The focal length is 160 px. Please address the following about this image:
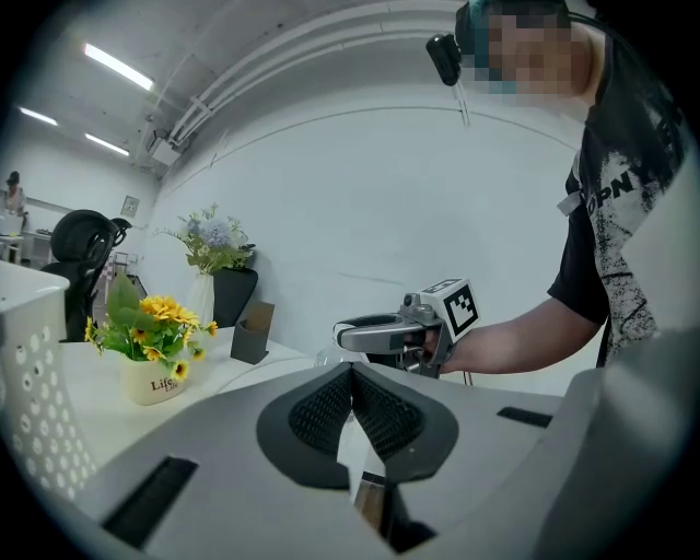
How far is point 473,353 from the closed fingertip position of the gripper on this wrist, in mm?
206

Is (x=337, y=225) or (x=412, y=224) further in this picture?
(x=337, y=225)

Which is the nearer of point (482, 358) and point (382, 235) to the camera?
point (482, 358)

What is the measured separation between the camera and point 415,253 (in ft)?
2.189

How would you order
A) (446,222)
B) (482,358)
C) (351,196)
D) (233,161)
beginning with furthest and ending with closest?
(233,161)
(351,196)
(446,222)
(482,358)

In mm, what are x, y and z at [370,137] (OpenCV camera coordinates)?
(121, -830, 770)

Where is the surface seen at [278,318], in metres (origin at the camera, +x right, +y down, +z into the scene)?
(-0.390, 0.206, 0.862)

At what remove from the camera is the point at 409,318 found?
0.231 m

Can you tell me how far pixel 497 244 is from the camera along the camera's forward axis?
1.830 feet

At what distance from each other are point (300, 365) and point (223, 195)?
1.604 meters

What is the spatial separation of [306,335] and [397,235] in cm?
64.5

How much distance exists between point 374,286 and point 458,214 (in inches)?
19.26

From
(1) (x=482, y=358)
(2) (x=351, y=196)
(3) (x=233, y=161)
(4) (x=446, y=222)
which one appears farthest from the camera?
(3) (x=233, y=161)

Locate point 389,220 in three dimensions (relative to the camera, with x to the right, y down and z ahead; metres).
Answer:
(0.184, -0.277, 0.710)

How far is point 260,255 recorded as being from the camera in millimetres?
940

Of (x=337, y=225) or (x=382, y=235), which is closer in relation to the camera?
(x=382, y=235)

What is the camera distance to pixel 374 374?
91 millimetres

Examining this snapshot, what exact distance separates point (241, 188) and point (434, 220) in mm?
1404

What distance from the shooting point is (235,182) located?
1137mm

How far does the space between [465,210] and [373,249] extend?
0.451 m

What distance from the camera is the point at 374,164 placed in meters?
0.750

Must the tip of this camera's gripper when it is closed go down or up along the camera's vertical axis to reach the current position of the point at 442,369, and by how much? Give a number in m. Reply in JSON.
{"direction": "down", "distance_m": 0.081}

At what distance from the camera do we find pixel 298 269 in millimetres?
841

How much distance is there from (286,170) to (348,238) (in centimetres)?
70.7

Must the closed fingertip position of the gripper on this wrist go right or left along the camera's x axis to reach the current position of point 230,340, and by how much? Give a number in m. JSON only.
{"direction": "left", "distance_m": 0.412}

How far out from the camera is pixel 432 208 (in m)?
0.653

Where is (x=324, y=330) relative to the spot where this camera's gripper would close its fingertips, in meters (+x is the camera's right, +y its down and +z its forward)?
(-0.127, 0.184, 0.662)
